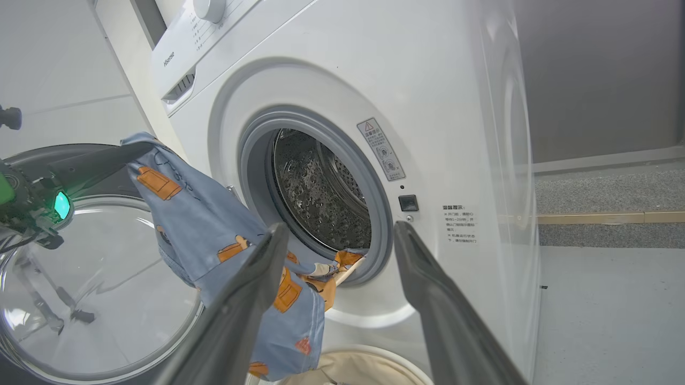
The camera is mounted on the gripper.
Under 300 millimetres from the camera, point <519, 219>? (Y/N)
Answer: N
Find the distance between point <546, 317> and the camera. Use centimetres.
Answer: About 62.8 centimetres from the camera.
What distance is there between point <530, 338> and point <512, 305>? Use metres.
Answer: About 0.240 metres, straight-line.
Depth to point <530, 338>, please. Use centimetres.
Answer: Approximately 46.3 centimetres.
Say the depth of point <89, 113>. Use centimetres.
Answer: Depth: 173.9 centimetres.
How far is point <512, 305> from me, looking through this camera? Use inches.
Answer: I'd say 12.3 inches.
